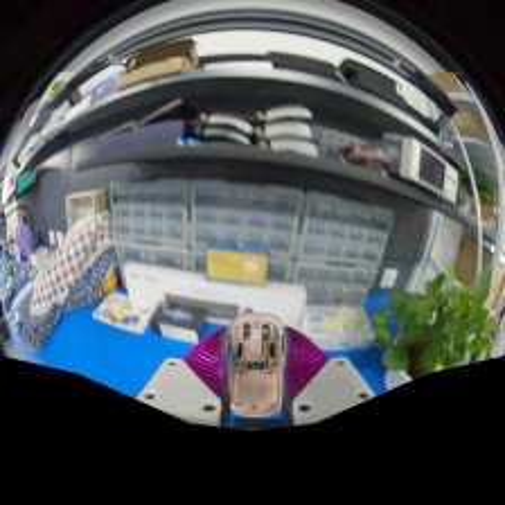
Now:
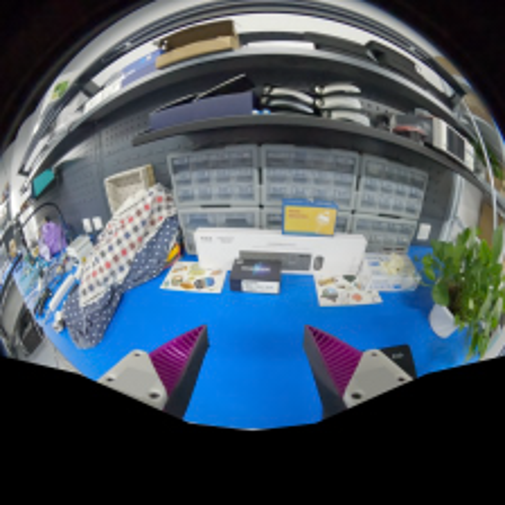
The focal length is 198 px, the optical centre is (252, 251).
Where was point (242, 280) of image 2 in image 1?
[160, 324]
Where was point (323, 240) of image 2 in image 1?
[252, 290]
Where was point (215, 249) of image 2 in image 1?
[142, 287]
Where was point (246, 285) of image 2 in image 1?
[165, 330]
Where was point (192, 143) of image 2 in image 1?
[141, 171]
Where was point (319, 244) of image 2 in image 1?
[247, 294]
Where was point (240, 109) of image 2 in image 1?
[170, 140]
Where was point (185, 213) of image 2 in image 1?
[121, 245]
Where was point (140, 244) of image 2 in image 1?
[79, 270]
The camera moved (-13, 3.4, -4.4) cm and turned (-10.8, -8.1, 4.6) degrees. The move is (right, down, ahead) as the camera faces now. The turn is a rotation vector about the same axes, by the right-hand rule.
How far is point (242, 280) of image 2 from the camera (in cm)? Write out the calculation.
In image 1: (160, 324)
Lens distortion: too large to triangulate
Depth by eye ≈ 55.0 cm
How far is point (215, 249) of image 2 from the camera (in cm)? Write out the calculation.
In image 1: (142, 287)
Lens distortion: too large to triangulate
Depth by eye ≈ 62.0 cm
